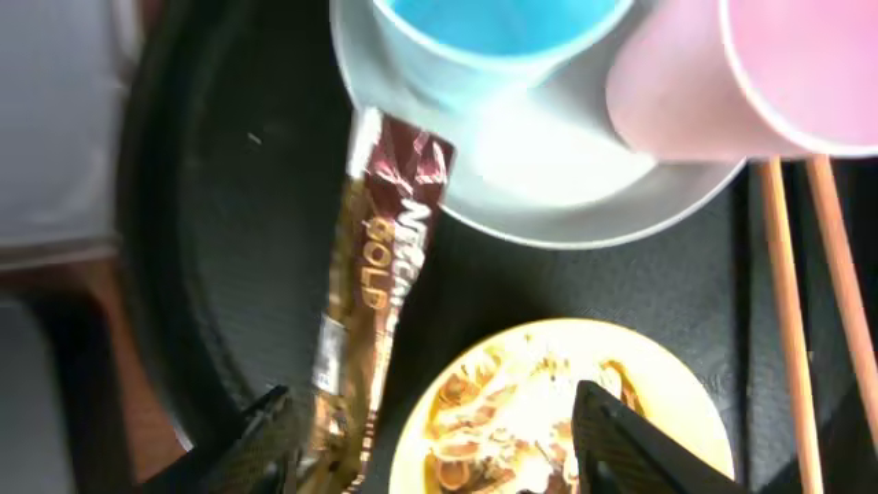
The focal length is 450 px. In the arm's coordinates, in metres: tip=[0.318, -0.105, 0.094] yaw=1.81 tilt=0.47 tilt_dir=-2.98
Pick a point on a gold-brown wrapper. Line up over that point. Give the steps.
Gold-brown wrapper: pixel (382, 261)
Going straight down, the gripper lands at: (428, 328)
Error right in the picture ≈ -0.017 m
Error up in the picture ≈ 0.030 m
Picture right, in the arm's axes = (cos(yaw), sin(yaw)) = (cos(1.81), sin(1.81)) = (-0.237, 0.972)
Picture up, in the arm's axes = (-sin(yaw), cos(yaw)) = (-0.972, -0.237)
Move = error right × picture right + error up × picture up = -0.017 × (-0.237, 0.972) + 0.030 × (-0.972, -0.237) = (-0.025, -0.024) m
New position = tip + move = (0.318, -0.105) + (-0.025, -0.024) = (0.293, -0.129) m
Distance to move = √((-0.025)² + (-0.024)²) = 0.035 m
Lined up already (within 0.02 m)? 0.035 ≥ 0.02, so no
